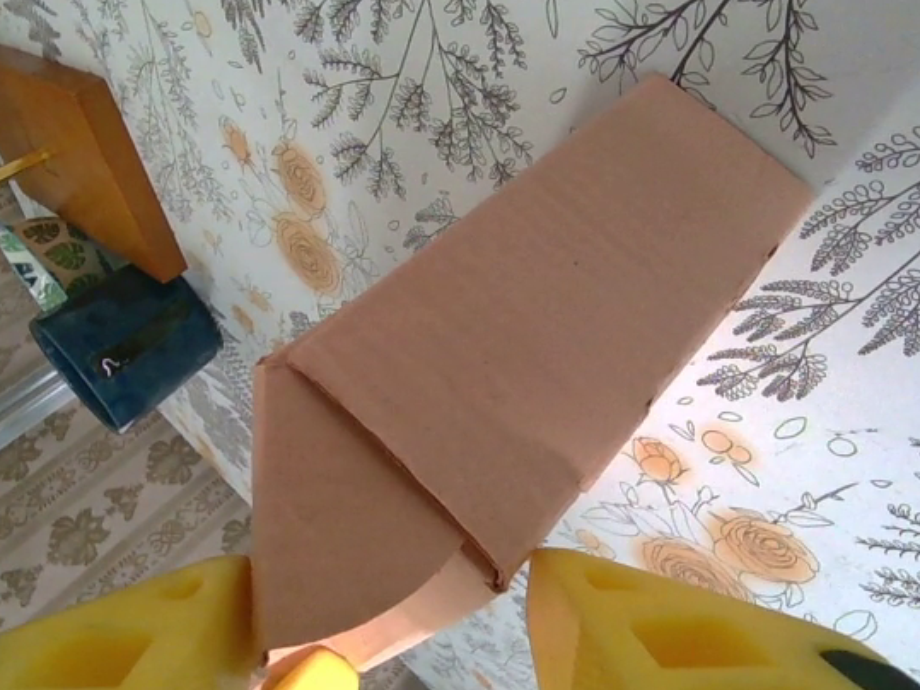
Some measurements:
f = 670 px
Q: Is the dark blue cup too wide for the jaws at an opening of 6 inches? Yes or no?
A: no
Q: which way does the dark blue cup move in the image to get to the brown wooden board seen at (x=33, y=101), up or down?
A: up
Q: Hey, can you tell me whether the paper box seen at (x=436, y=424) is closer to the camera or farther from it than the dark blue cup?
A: closer
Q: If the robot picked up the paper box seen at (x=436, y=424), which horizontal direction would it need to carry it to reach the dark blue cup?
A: left
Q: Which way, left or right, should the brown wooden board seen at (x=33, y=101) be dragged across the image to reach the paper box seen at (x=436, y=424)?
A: right
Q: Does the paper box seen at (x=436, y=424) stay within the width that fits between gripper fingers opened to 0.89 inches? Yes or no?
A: no
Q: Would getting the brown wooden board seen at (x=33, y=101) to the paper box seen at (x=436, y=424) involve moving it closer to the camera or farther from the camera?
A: closer
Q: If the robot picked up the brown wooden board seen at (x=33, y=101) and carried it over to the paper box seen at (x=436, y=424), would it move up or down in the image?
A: down
